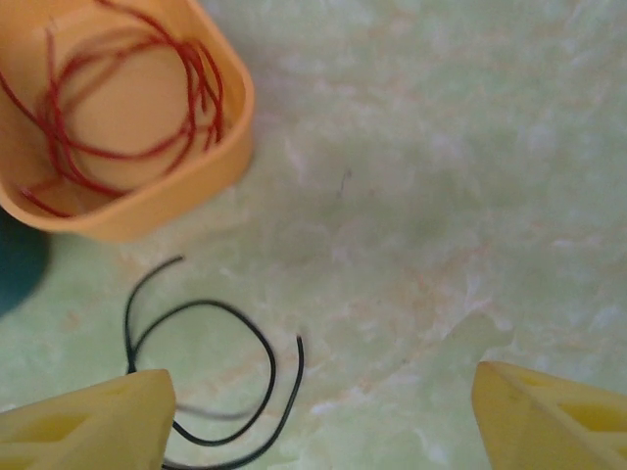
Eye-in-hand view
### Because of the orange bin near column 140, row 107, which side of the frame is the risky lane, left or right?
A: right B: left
B

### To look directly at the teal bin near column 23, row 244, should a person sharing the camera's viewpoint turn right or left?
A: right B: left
B

